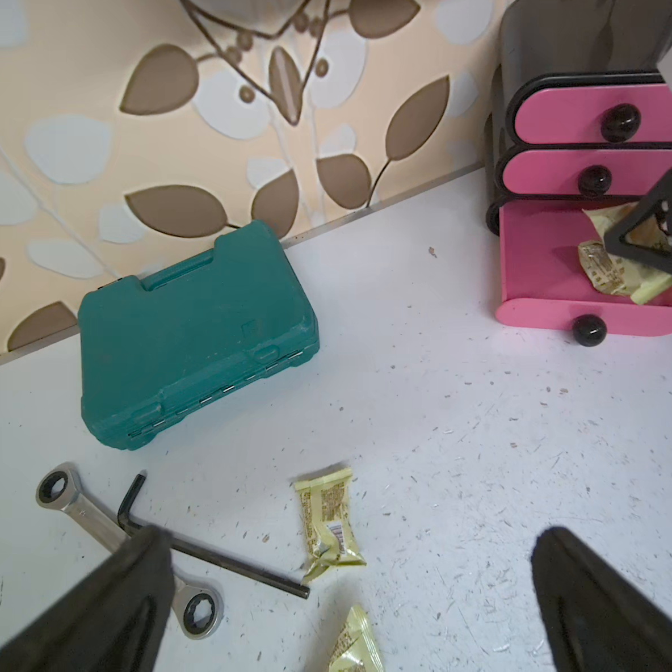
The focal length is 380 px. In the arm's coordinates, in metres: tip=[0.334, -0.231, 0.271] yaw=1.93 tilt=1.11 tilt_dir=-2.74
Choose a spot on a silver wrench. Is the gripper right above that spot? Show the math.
Silver wrench: pixel (60, 493)
Spot straight below the gripper: (387, 605)
Error right in the picture ≈ -0.314 m
Error up in the picture ≈ 0.087 m
Picture right, in the arm's axes = (cos(yaw), sin(yaw)) = (cos(1.93), sin(1.93)) = (-0.352, 0.936)
Picture up, in the arm's axes = (-sin(yaw), cos(yaw)) = (-0.936, -0.352)
Move = error right × picture right + error up × picture up = -0.314 × (-0.352, 0.936) + 0.087 × (-0.936, -0.352) = (0.029, -0.325) m
New position = tip + move = (0.334, -0.231) + (0.029, -0.325) = (0.363, -0.556) m
Length of the move = √(0.029² + (-0.325)²) = 0.326 m
Lined up (within 0.02 m)? 0.326 ≥ 0.02, so no
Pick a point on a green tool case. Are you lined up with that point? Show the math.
Green tool case: pixel (204, 327)
Spot straight below the gripper: (387, 605)
Error right in the picture ≈ -0.179 m
Error up in the picture ≈ 0.226 m
Picture right, in the arm's axes = (cos(yaw), sin(yaw)) = (cos(1.93), sin(1.93)) = (-0.352, 0.936)
Picture up, in the arm's axes = (-sin(yaw), cos(yaw)) = (-0.936, -0.352)
Move = error right × picture right + error up × picture up = -0.179 × (-0.352, 0.936) + 0.226 × (-0.936, -0.352) = (-0.149, -0.247) m
New position = tip + move = (0.334, -0.231) + (-0.149, -0.247) = (0.185, -0.478) m
Length of the move = √((-0.149)² + (-0.247)²) = 0.288 m
Lined up (within 0.02 m)? 0.288 ≥ 0.02, so no
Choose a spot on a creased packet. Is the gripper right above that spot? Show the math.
Creased packet: pixel (325, 493)
Spot straight below the gripper: (387, 605)
Error right in the picture ≈ -0.050 m
Error up in the picture ≈ 0.077 m
Picture right, in the arm's axes = (cos(yaw), sin(yaw)) = (cos(1.93), sin(1.93)) = (-0.352, 0.936)
Picture up, in the arm's axes = (-sin(yaw), cos(yaw)) = (-0.936, -0.352)
Move = error right × picture right + error up × picture up = -0.050 × (-0.352, 0.936) + 0.077 × (-0.936, -0.352) = (-0.054, -0.074) m
New position = tip + move = (0.334, -0.231) + (-0.054, -0.074) = (0.280, -0.305) m
Length of the move = √((-0.054)² + (-0.074)²) = 0.092 m
Lined up (within 0.02 m)? 0.092 ≥ 0.02, so no
